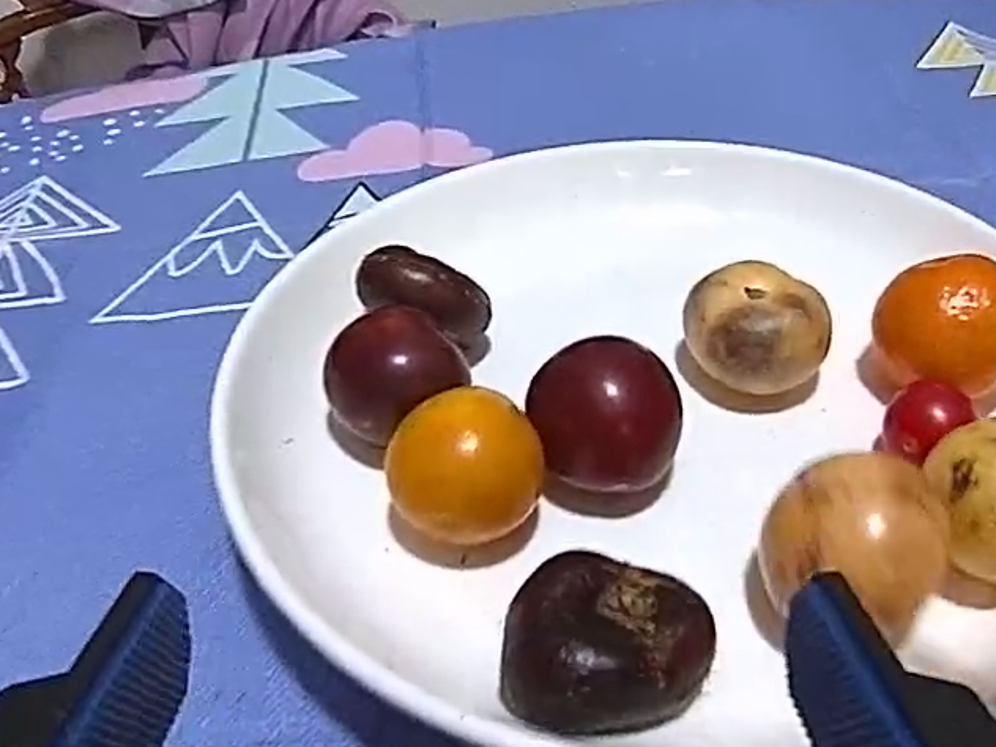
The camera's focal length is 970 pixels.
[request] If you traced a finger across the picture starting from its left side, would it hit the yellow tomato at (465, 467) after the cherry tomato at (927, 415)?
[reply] no
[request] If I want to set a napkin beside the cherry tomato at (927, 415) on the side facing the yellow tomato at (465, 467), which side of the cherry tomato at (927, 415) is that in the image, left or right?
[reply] left
